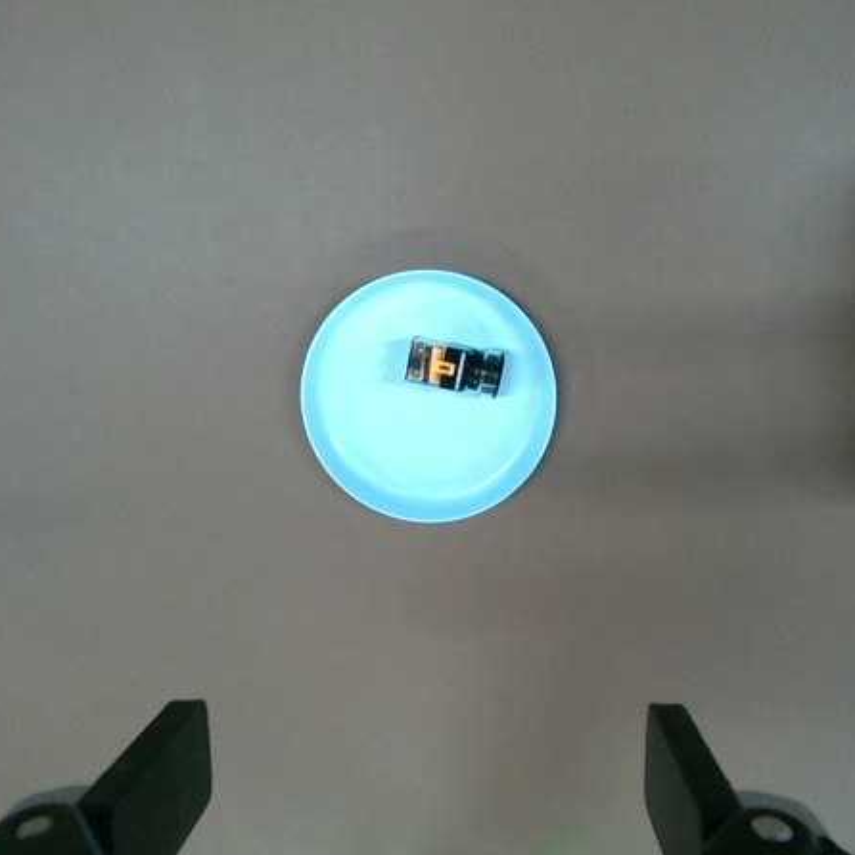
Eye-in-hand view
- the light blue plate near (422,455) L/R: left
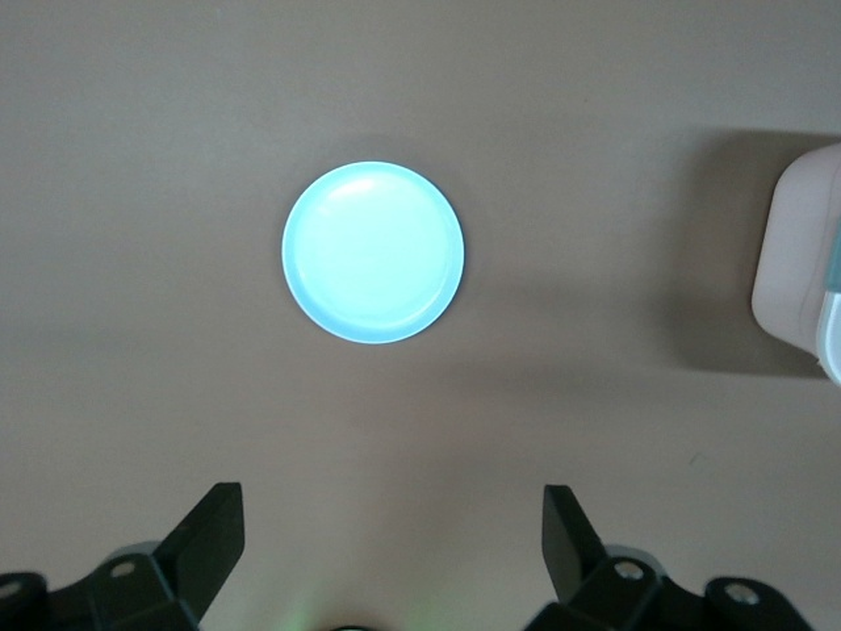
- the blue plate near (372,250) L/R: left
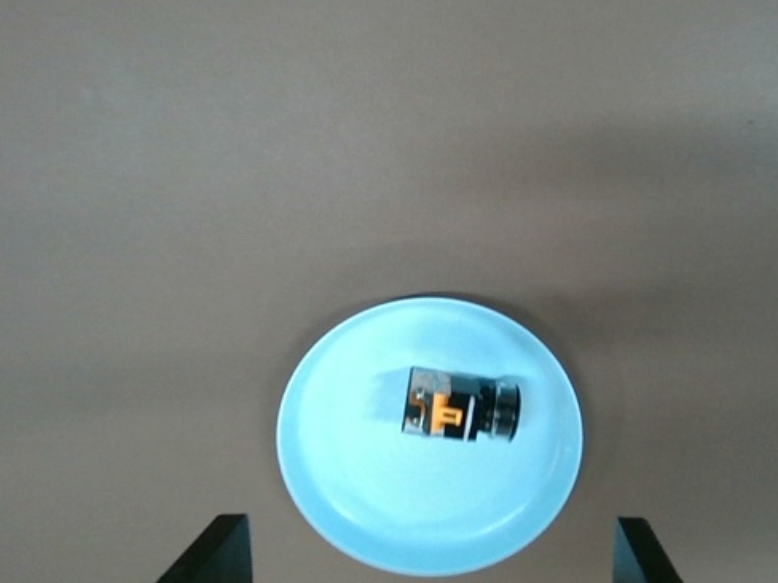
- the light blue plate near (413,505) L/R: left
